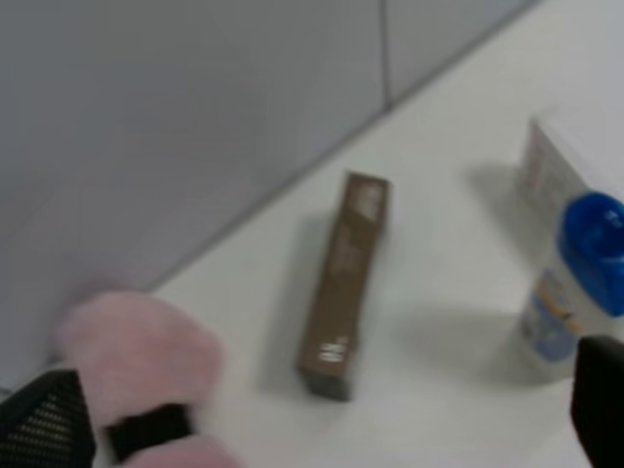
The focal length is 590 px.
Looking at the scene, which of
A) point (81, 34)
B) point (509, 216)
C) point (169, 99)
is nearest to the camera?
point (81, 34)

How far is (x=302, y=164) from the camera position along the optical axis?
0.506m

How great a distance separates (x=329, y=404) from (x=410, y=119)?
9.74 inches

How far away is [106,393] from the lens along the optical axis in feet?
1.215

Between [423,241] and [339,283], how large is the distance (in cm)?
10.5

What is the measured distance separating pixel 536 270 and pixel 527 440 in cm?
11.9

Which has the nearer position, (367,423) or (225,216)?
(367,423)

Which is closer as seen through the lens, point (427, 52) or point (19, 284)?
point (19, 284)

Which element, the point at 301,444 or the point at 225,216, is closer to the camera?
the point at 301,444

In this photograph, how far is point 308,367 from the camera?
353mm

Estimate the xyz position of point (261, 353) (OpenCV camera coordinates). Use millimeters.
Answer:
(-35, 88, 425)

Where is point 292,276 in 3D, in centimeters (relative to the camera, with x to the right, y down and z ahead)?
(-1.4, 3.5, 45.1)

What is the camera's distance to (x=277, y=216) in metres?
0.476

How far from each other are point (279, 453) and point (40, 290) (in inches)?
7.51

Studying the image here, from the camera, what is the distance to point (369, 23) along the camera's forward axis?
0.454 meters

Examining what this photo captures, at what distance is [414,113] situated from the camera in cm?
50.9

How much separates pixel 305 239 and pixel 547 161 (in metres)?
0.183

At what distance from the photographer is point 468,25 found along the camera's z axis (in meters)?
0.538

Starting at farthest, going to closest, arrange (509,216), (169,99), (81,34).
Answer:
1. (509,216)
2. (169,99)
3. (81,34)

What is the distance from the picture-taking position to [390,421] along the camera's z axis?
395 mm

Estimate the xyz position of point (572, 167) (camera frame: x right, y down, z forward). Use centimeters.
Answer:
(16.9, -4.1, 38.6)

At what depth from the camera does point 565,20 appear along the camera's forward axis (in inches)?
21.37
